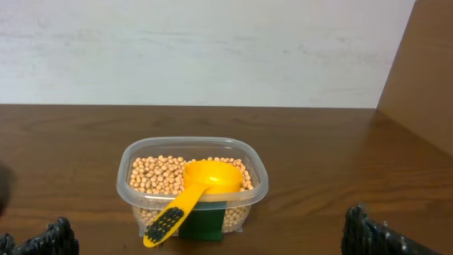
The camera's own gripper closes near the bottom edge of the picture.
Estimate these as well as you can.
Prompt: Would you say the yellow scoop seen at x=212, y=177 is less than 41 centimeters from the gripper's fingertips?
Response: Yes.

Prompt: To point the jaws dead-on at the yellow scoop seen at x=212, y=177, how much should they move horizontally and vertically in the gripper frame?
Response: 1.1 centimeters right; 8.1 centimeters down.

